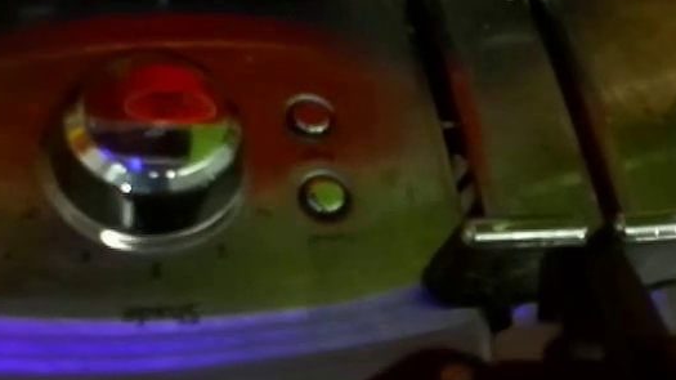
camera-nearest of the spot at pixel (259, 344) and the spot at pixel (148, 23)	spot at pixel (259, 344)
the round knob @ (146, 153) depth estimate (mm)	174
sensor-to-spot at pixel (489, 318) distance (mm)	184
the spot at pixel (564, 4) z-depth (mm)	235
estimated 3D distance, the round knob @ (146, 153) to the spot at pixel (540, 134) (mm)	88
depth to the spot at pixel (468, 137) (mm)	207
